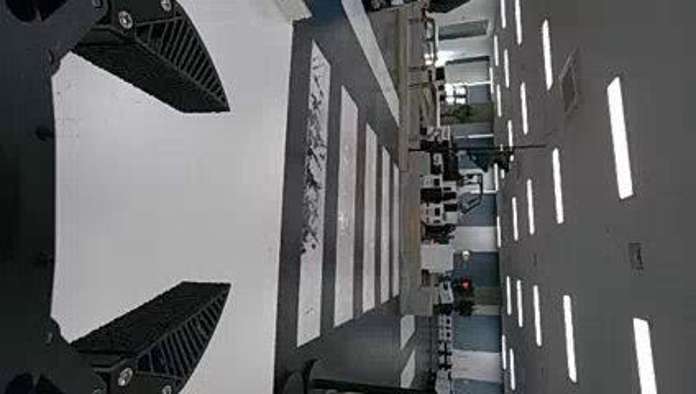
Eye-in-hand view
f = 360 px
Question: Please tell me whether the point at x=614, y=222 or the point at x=652, y=104 is farther from the camera. Use a full sentence.
Answer: Of the two, the point at x=614, y=222 and the point at x=652, y=104, the farther is the point at x=614, y=222.

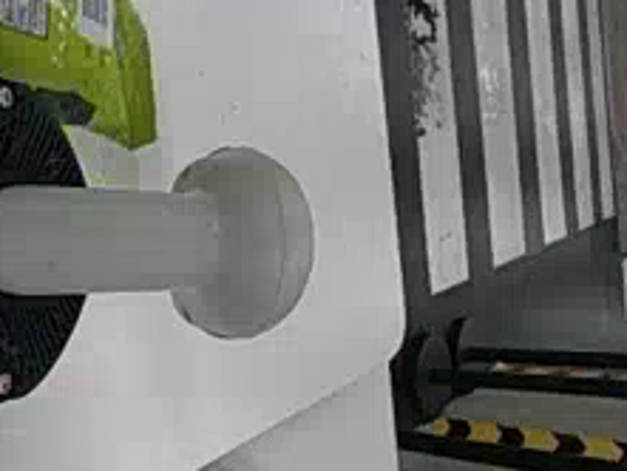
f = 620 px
Question: Please tell me whether the point at x=112, y=381 or the point at x=330, y=32 is farther from the camera. Use a full sentence.
Answer: Of the two, the point at x=112, y=381 and the point at x=330, y=32, the farther is the point at x=330, y=32.

